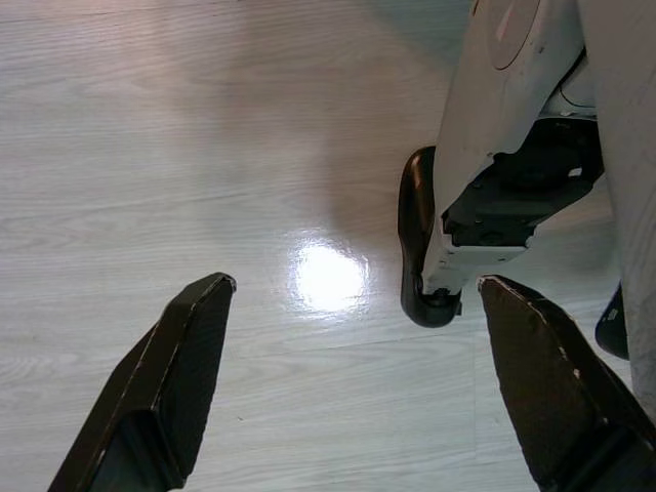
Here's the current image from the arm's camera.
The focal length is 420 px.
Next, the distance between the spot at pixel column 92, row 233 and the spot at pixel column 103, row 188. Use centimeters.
5.5
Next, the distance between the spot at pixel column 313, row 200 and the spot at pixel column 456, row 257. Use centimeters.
20.7
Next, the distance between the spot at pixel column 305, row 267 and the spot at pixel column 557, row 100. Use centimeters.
37.0
